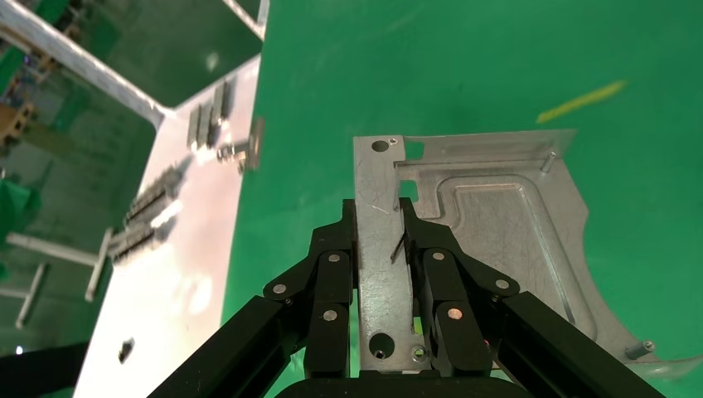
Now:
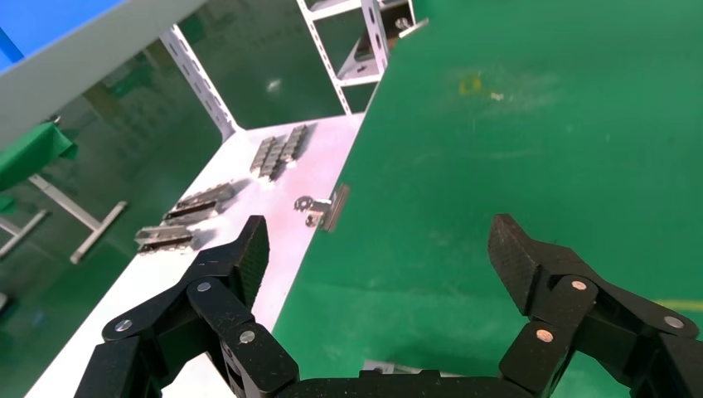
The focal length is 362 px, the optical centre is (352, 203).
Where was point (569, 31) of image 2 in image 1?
out of view
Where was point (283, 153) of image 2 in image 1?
[213, 117]
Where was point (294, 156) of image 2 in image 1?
[224, 115]
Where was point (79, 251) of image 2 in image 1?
[89, 288]
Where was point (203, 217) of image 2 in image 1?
[160, 208]
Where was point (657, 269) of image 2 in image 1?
[559, 73]
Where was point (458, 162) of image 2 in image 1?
[357, 49]
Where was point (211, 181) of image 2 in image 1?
[157, 171]
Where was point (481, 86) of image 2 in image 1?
out of view
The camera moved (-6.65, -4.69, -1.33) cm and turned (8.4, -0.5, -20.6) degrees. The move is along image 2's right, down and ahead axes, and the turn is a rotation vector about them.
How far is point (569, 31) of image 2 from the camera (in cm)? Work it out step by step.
Same point in image 1: out of view, so can't triangulate
Estimated depth ≈ 53.4 cm
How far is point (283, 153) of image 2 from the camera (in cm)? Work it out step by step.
Same point in image 1: (213, 117)
Lens distortion: small
Corrected for the turn = (213, 117) rotated by (-8.4, 0.5, 20.6) degrees = (249, 130)
Shift in x = 249 - 283 = -34 px
Pixels from centre = 249 - 352 = -103 px
Depth = (focal length · move right - pixels from centre · move ahead) / shift = (362 · (-6.65) - (-103) · (-1.33)) / (-34) = (-2407.3 - 136.99) / (-34) = -2544.29 / (-34) = 74.8 cm
